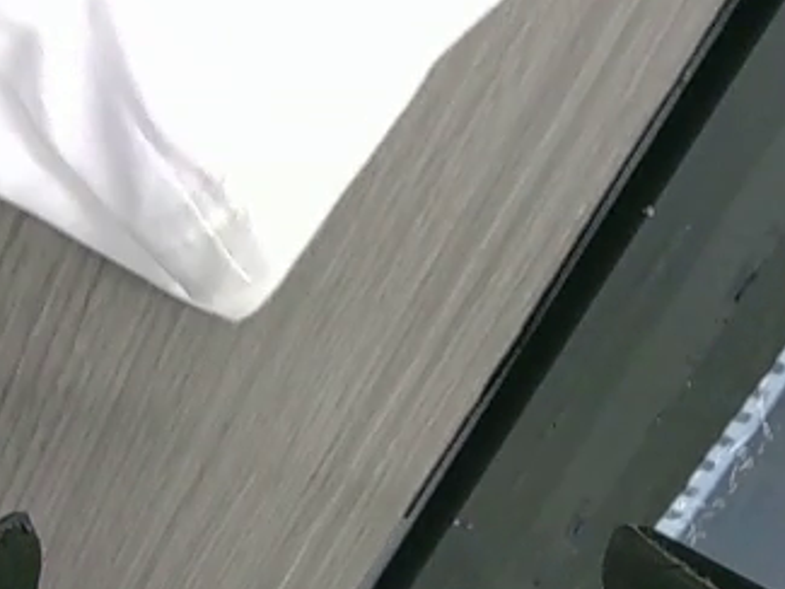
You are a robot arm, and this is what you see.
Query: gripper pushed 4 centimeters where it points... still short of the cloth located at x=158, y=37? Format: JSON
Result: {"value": true}
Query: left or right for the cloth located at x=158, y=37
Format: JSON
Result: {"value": "left"}
